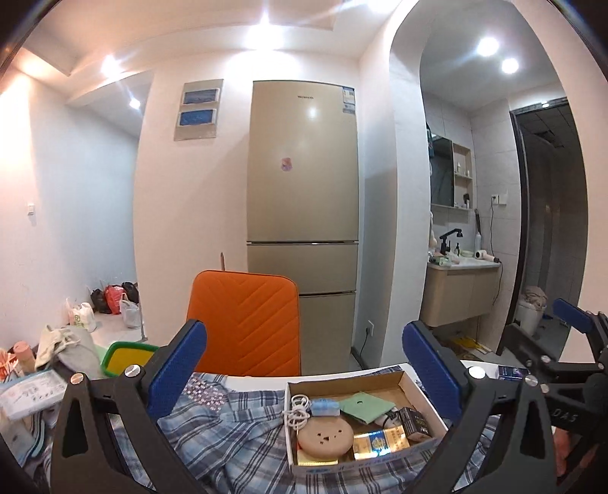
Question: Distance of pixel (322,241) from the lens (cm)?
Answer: 105.8

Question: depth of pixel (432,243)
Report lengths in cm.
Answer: 124.2

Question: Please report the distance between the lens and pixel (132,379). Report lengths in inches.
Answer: 2.2

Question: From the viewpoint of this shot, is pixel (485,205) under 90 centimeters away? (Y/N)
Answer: N

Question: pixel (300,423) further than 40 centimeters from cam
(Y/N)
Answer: N

